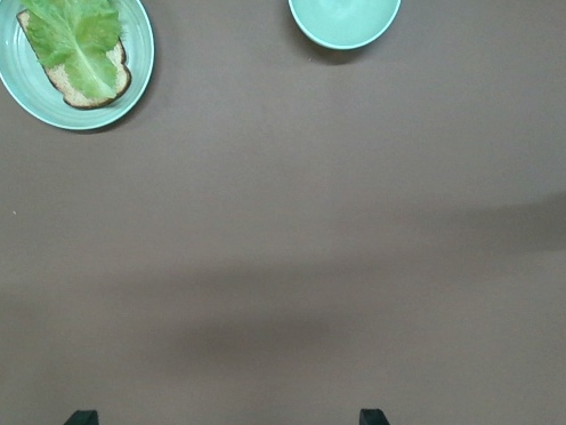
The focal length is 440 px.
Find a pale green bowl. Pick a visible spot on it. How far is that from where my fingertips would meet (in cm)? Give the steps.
Where the fingertips would meet: pixel (230, 419), depth ~ 16.4 cm
Pale green bowl: pixel (341, 9), depth ~ 54.8 cm
Ahead = object depth - fingertip depth = 54.8 - 16.4 = 38.4 cm
Right of the fingertips ~ 11.5 cm
Down from the fingertips ~ -36.4 cm
Straight-line distance = sqrt(ahead**2 + right**2 + down**2) = sqrt(38.4**2 + 11.5**2 + (-36.4)**2) = 54.1 cm
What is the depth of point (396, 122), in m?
0.589
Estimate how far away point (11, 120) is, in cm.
57.9
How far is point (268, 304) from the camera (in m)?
0.635
